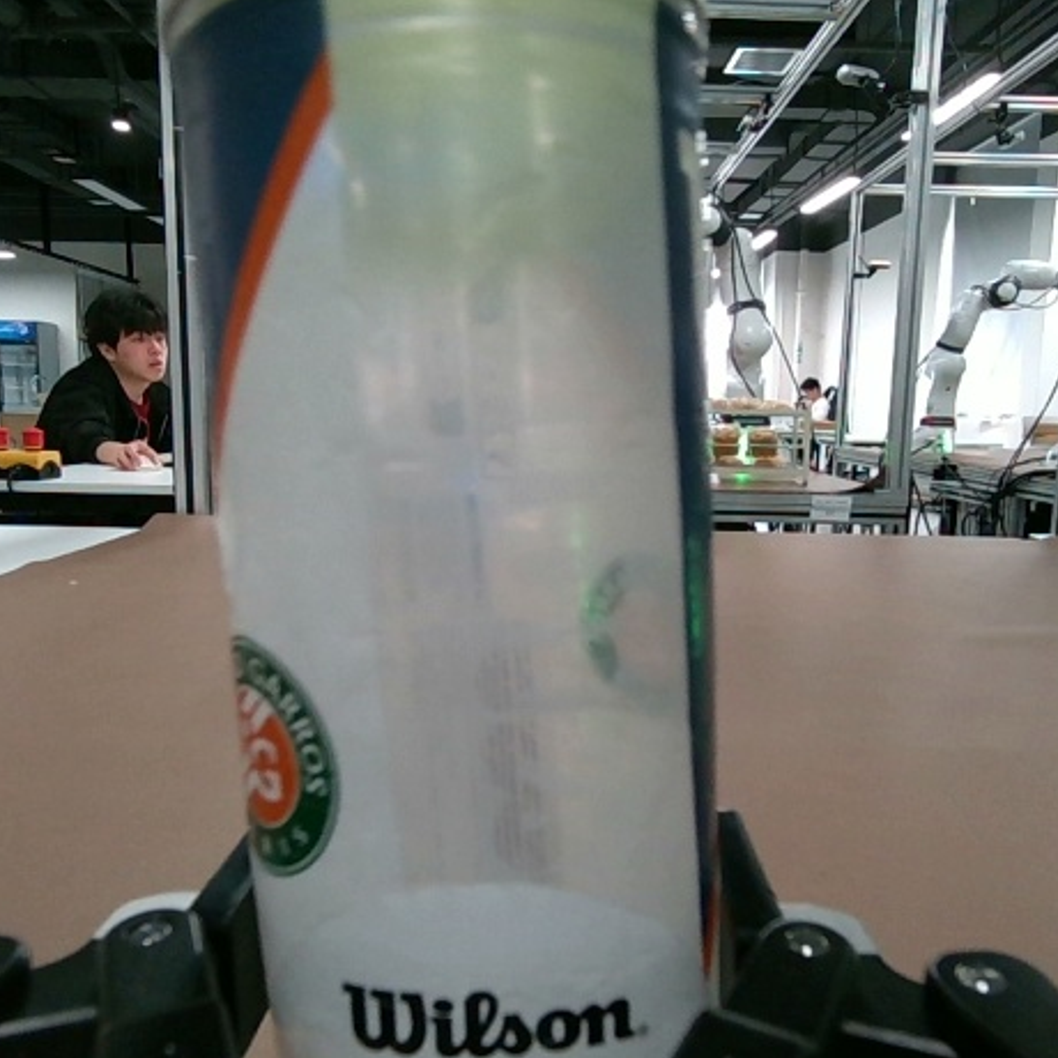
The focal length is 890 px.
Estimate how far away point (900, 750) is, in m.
0.430
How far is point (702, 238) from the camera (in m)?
0.112
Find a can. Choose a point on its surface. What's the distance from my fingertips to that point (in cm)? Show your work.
Where the fingertips would meet: pixel (503, 878), depth ≈ 16.4 cm
Can: pixel (442, 173), depth ≈ 9.5 cm
Forward = object depth − fingertip depth = 9.5 − 16.4 = -6.9 cm
Right of the fingertips ≈ -0.2 cm
Down from the fingertips ≈ -10.1 cm
Total distance = √(forward² + right² + down²) = √((-6.9)² + (-0.2)² + (-10.1)²) = 12.2 cm
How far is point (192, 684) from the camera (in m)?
0.509
